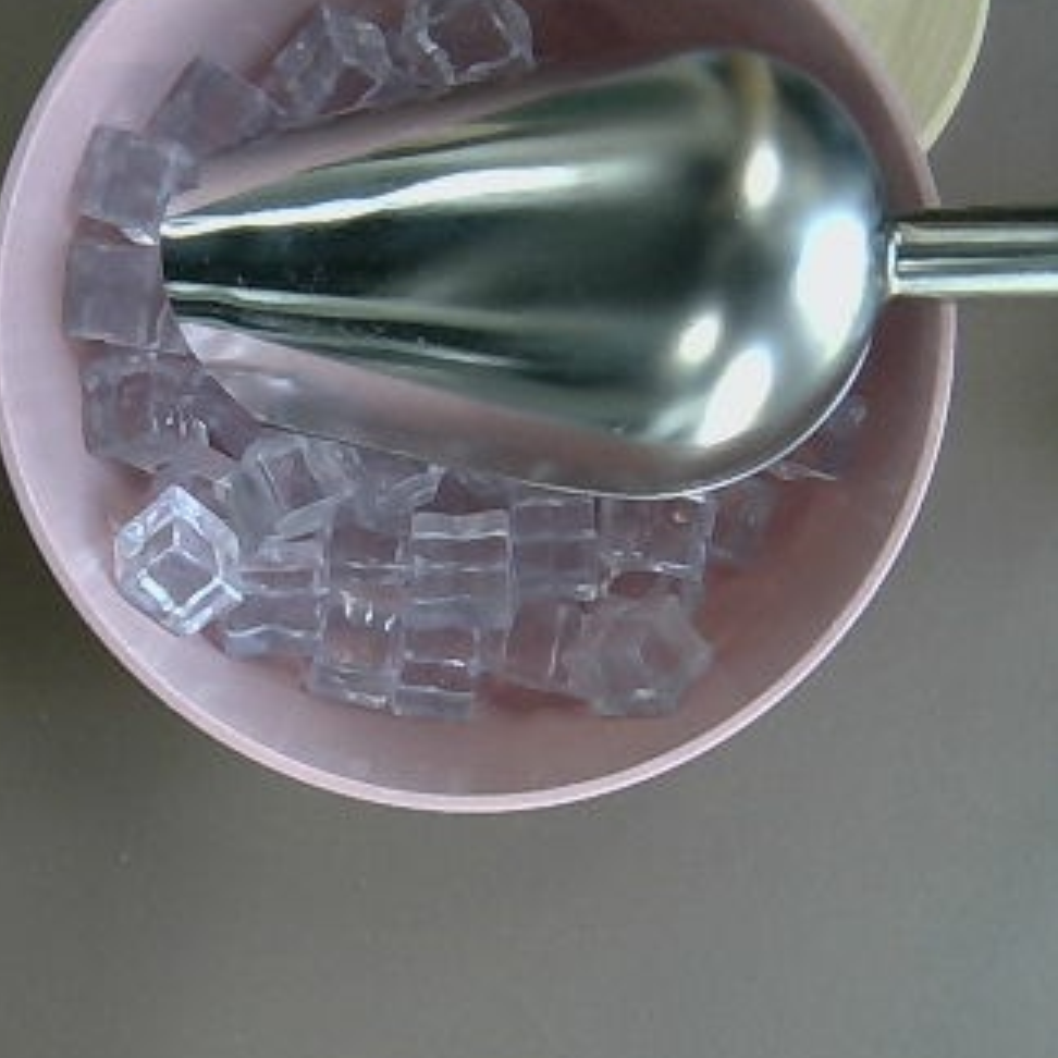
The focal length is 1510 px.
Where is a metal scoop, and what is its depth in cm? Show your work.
Location: (615, 282)
Opposite edges: (752, 58), (822, 420)
Apparent size = √((822 - 752)² + (420 - 58)²) = 369 px
Actual size ≈ 7.2 cm
Depth = focal length × actual size / apparent size = 1510 × 7.2 / 369 = 29.5 cm
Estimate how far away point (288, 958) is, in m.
0.411
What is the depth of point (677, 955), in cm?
41.3
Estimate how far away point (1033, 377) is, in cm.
40.9
